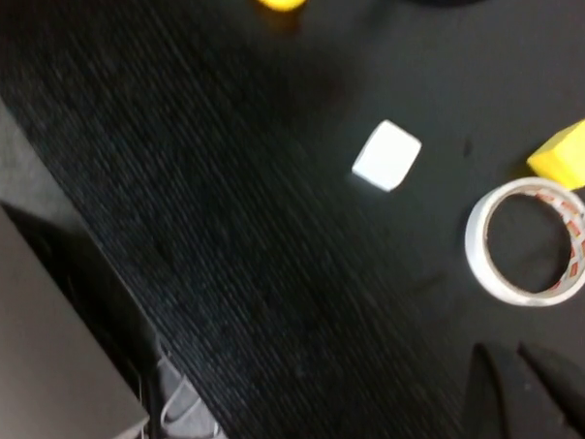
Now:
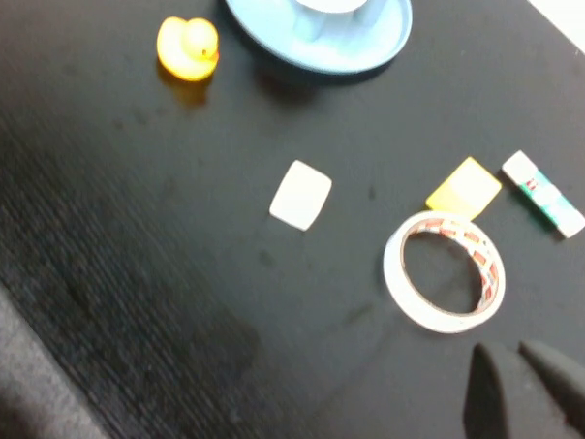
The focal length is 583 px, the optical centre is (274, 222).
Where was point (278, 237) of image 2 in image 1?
[358, 198]
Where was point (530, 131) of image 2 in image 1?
out of view
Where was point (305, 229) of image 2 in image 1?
[389, 190]
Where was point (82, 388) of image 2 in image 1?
[167, 336]
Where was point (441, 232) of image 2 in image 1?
[537, 196]
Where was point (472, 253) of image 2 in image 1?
[567, 222]
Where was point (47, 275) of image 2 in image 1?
[136, 230]
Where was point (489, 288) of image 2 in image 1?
[576, 263]
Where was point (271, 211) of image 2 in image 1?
[354, 171]
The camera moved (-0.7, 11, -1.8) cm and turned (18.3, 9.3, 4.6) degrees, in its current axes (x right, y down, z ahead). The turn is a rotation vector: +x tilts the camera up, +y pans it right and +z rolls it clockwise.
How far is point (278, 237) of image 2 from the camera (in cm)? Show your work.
In image 1: (358, 198)
Lens distortion: small
With the camera's turn undone = (358, 198) rotated by (-18.3, -9.3, -4.6) degrees = (269, 385)
Shift in y = 385 - 237 = 148 px
Pixels from centre = 385 - 222 = 163 px
Depth = (focal length × move down - pixels from centre × move ahead) / shift = (583 × 11 - 163 × (-1.8)) / 148 = (6413 - (-293.4)) / 148 = 6706.4 / 148 = 45.3 cm
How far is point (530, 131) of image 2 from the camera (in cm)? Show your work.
In image 1: out of view, so can't triangulate
Depth ≈ 59.1 cm
